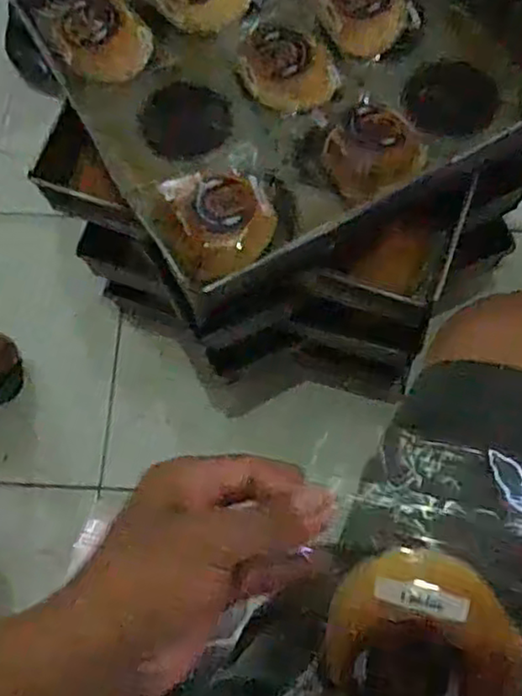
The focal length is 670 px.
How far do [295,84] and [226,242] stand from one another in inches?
7.21

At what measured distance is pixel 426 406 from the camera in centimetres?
41.5

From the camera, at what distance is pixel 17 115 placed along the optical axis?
1150 millimetres

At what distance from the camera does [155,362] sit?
89.7cm

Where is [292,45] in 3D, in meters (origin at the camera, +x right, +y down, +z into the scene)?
(0.031, -0.288, 0.644)

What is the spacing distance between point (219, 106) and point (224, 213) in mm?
154

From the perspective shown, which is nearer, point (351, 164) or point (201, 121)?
point (351, 164)

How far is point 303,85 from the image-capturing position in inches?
25.47

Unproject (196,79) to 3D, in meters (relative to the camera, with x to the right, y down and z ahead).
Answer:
(-0.065, -0.274, 0.694)

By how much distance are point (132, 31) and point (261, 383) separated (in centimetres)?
40.1

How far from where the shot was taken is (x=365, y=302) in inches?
26.37

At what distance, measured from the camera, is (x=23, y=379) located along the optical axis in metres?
0.97

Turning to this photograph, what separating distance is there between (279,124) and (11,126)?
0.67 m

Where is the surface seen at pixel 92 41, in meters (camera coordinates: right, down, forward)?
(-0.164, -0.300, 0.671)

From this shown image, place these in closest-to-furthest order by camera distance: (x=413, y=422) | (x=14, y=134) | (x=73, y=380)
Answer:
(x=413, y=422) → (x=73, y=380) → (x=14, y=134)

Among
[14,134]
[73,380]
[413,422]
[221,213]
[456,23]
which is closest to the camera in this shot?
[413,422]

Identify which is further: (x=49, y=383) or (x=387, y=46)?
(x=49, y=383)

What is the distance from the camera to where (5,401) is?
96.7 centimetres

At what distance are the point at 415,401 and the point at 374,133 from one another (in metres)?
0.30

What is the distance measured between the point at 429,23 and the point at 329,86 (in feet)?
0.42

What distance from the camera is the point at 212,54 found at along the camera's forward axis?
69.1cm

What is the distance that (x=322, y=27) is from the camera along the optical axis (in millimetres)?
682

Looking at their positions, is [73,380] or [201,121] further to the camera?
[73,380]
